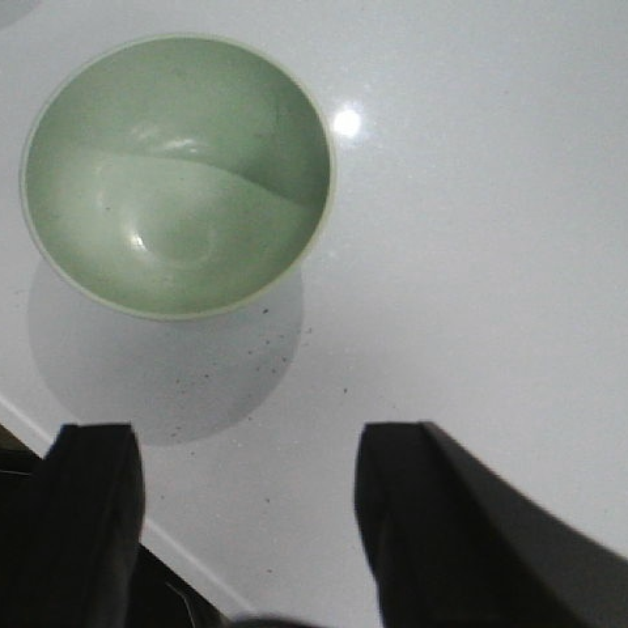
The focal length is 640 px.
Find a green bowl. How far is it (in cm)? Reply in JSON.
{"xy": [175, 177], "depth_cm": 32.5}
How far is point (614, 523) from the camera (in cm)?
29.4
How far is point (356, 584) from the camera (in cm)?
29.0
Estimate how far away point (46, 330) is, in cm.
32.5
